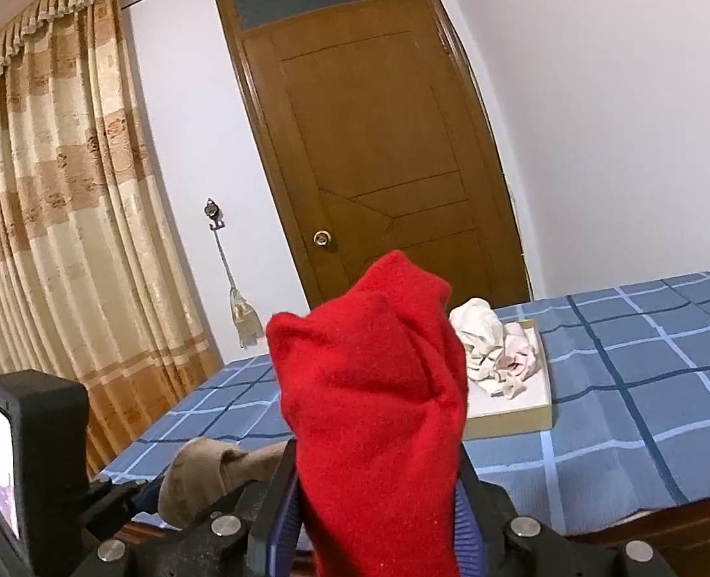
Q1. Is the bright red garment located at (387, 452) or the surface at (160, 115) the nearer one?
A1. bright red garment located at (387, 452)

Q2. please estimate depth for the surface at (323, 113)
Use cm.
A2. 142.7

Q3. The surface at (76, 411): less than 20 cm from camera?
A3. yes

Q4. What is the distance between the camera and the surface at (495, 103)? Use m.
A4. 1.429

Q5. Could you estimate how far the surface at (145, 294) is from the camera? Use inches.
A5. 53.6

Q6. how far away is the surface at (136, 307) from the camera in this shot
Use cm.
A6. 139.4

